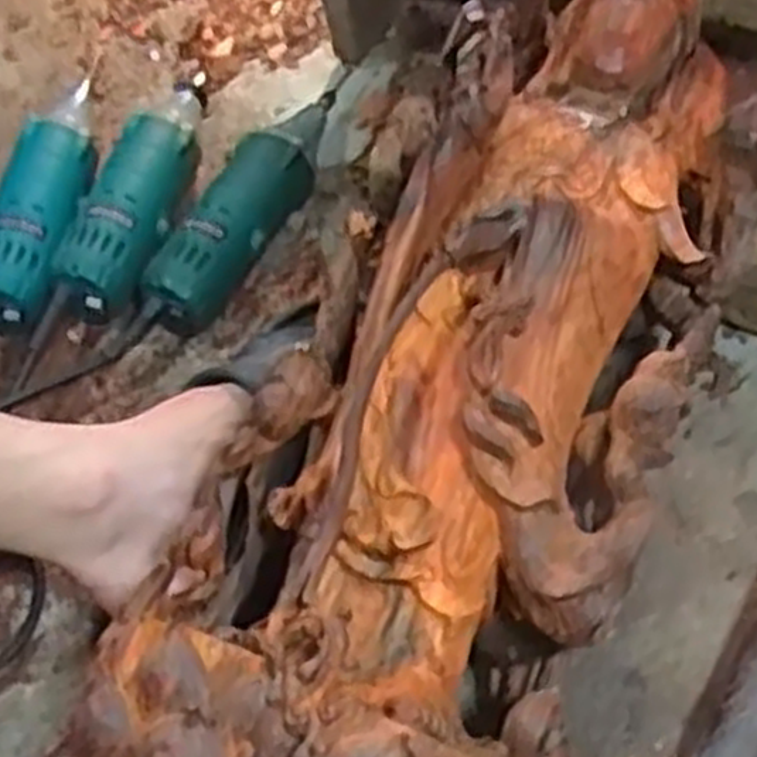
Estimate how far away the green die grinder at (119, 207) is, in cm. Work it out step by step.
Opposite edges: (195, 91), (77, 319)
Actual size ~ 17.4 cm
Apparent size = sqrt((195 - 77)**2 + (319 - 91)**2) = 257 px
Focal length ~ 1120 px
Depth = focal length * actual size / apparent size = 1120 * 17.4 / 257 = 75.8 cm
